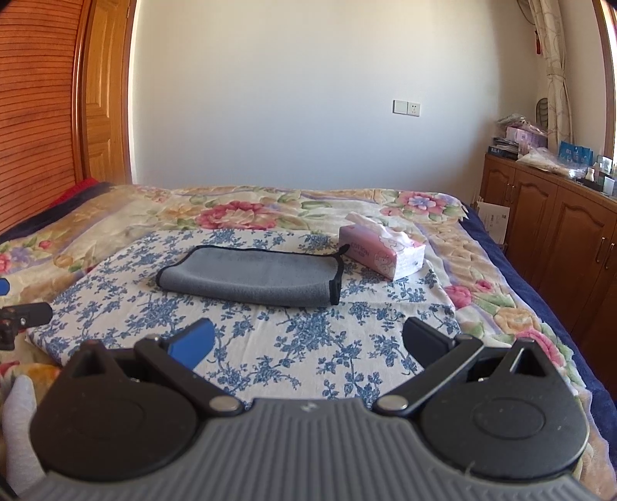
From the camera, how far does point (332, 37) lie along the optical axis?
1332 millimetres

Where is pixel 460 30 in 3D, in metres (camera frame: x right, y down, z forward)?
(0.940, -1.391, 1.184)

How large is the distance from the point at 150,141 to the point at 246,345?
6.365 ft

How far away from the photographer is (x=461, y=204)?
92.5 centimetres

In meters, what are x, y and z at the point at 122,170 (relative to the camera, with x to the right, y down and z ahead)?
(-1.329, -0.583, 1.643)

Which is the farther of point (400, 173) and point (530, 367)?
point (400, 173)

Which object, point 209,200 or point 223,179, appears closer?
point 209,200

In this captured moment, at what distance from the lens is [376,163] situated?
1.641 meters

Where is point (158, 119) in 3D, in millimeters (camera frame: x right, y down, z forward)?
(-1044, -918, 1612)

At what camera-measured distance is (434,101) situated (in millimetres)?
1432

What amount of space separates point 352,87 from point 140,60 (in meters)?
1.510

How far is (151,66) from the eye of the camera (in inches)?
56.56

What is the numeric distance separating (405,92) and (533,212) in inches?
38.94

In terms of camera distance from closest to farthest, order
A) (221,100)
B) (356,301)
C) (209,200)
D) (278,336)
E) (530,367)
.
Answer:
(530,367) < (278,336) < (356,301) < (209,200) < (221,100)

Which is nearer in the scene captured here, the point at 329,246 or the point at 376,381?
the point at 376,381

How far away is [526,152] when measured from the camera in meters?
1.149

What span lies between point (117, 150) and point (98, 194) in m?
1.030

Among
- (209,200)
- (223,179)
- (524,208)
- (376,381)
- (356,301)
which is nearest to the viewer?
(376,381)

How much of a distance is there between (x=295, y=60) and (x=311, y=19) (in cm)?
30.0

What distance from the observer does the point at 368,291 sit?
0.447 meters

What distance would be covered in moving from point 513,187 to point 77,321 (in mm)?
1764

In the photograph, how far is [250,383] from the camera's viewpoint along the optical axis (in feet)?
0.882

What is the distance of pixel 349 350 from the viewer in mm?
323
